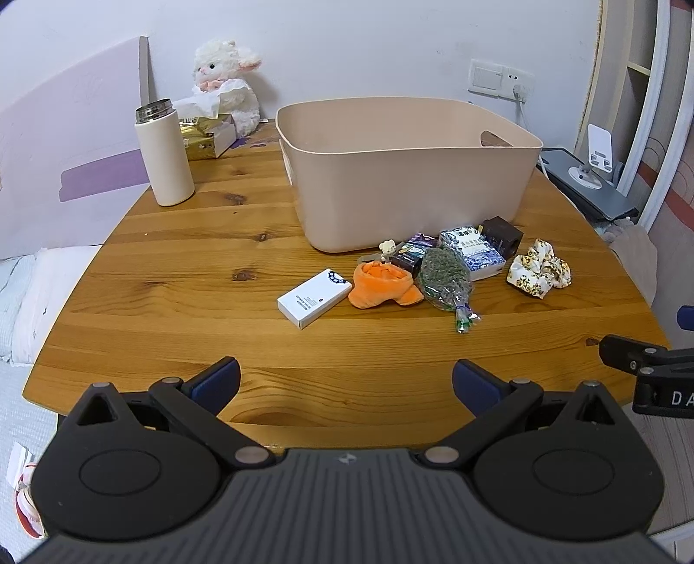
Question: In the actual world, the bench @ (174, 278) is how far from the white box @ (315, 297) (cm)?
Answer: 16.4 cm

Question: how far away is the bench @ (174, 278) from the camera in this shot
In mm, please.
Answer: 312 mm

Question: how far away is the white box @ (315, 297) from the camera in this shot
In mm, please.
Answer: 273 mm

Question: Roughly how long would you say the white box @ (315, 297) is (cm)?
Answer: 6.2 cm

